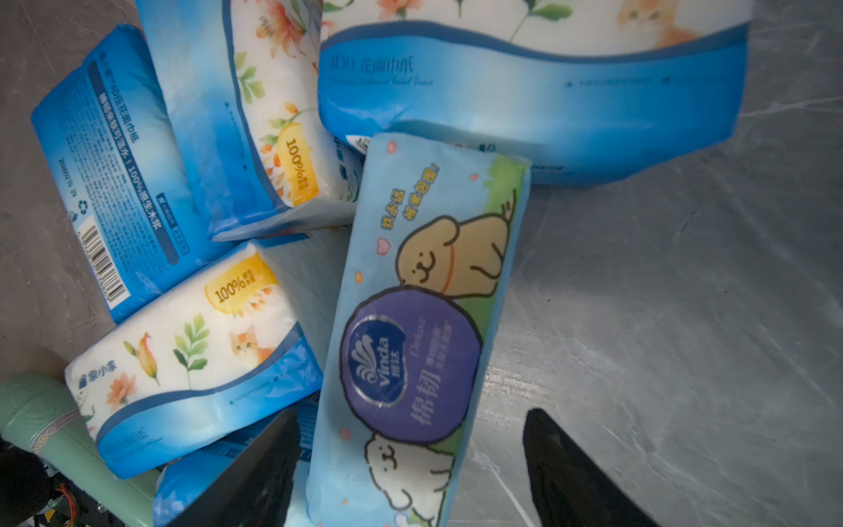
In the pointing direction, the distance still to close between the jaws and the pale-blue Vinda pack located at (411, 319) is 1.3 cm.
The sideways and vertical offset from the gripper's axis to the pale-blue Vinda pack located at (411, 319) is 0.1 cm left and 3.0 cm up.
